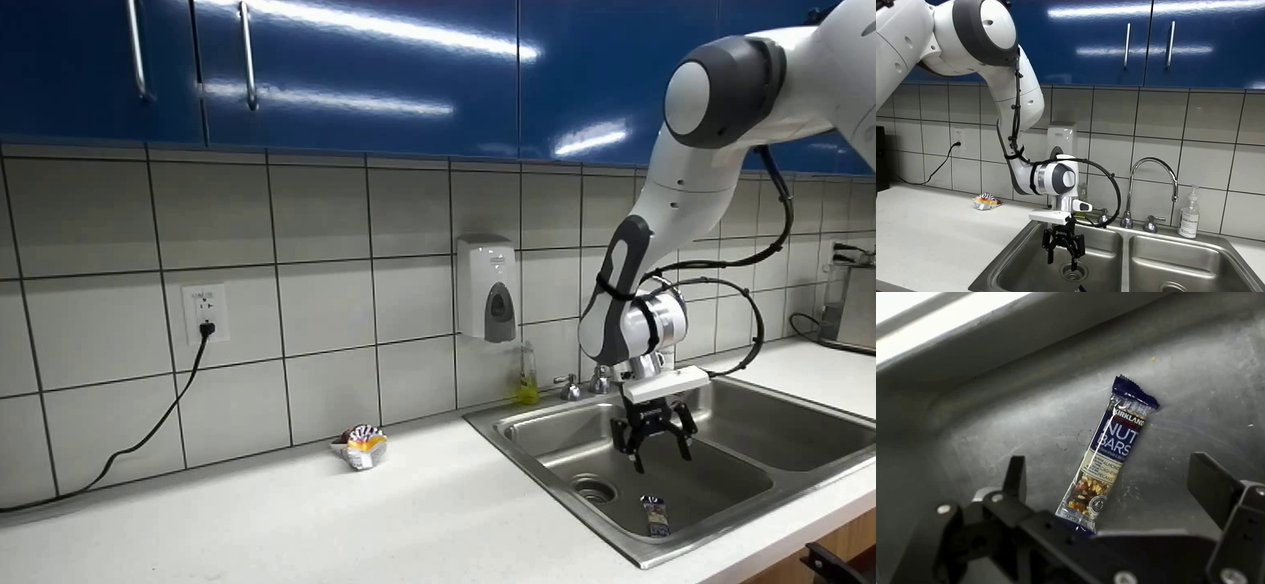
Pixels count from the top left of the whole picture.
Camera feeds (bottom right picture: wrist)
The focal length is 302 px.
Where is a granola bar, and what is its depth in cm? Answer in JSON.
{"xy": [1106, 459], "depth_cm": 28.3}
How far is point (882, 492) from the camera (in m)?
0.24
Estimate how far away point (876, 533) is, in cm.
22.9
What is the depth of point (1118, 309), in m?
0.24
